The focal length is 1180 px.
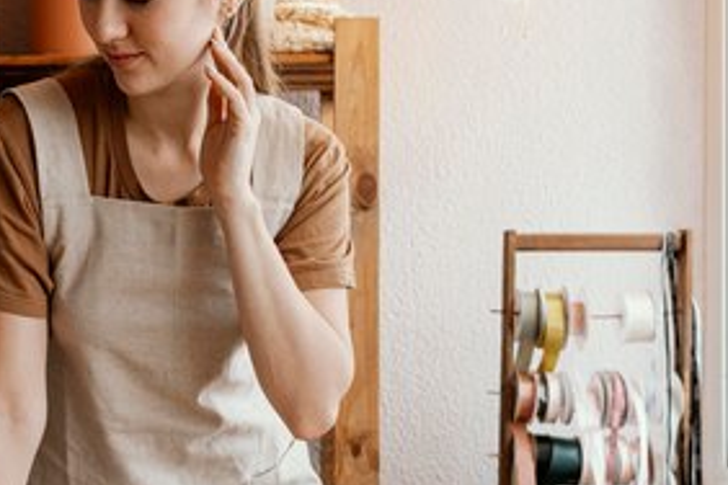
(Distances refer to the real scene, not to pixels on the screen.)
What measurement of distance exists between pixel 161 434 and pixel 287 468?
0.19 metres

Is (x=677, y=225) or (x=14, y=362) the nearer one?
(x=14, y=362)

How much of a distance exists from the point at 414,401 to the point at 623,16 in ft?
2.79

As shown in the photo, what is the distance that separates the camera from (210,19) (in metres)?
1.39

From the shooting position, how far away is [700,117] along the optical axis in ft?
7.97

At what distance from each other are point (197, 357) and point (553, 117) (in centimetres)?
120

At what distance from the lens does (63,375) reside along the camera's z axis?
4.79 feet

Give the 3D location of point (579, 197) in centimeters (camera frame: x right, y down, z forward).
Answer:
(41, -8, 241)

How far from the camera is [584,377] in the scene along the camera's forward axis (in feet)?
7.83

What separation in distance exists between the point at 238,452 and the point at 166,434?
0.10 m

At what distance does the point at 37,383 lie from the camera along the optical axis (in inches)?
53.9

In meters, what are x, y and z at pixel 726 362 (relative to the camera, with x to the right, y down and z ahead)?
(0.67, 0.23, 2.32)

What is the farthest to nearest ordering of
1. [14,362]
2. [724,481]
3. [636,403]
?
[724,481] → [636,403] → [14,362]

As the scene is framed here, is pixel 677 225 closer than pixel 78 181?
No

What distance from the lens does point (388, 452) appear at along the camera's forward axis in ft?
7.70

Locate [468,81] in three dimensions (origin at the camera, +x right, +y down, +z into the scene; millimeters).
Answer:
(198, -313, 2395)

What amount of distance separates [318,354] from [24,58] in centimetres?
93

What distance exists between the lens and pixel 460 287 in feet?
7.81

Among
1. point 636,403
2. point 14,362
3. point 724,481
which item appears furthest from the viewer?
point 724,481

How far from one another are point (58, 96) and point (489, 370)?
1.21 metres

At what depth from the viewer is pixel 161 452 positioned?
1.41m

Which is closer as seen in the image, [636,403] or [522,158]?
[636,403]

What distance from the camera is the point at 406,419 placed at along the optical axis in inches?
92.7
